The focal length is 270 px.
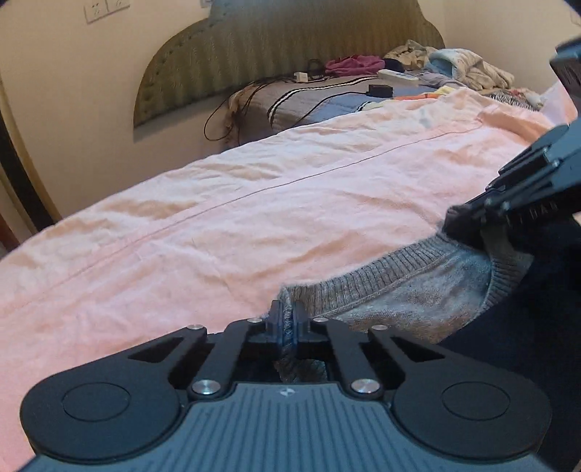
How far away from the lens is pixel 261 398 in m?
0.056

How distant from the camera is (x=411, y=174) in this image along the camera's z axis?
257 millimetres

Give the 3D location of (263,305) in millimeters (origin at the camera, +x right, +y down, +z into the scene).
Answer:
(-15, 40, 167)

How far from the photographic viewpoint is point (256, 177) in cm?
29.0

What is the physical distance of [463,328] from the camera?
0.122m

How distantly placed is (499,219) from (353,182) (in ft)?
0.477

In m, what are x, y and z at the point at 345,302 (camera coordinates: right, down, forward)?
(0.035, 0.036, 0.155)

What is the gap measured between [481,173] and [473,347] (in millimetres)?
224

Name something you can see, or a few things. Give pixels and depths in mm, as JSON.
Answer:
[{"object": "pink sheet", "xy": [218, 218], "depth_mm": 241}]

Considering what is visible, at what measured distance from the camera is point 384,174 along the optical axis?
10.38 inches

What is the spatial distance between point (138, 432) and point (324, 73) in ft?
4.262

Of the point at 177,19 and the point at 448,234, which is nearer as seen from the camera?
the point at 448,234

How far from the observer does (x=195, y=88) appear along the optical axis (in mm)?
869

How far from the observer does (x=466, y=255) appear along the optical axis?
166 millimetres

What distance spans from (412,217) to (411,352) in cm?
15.5

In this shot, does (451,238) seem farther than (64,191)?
No

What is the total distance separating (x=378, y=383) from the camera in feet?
0.196

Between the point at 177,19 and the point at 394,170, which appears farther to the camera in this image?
the point at 177,19
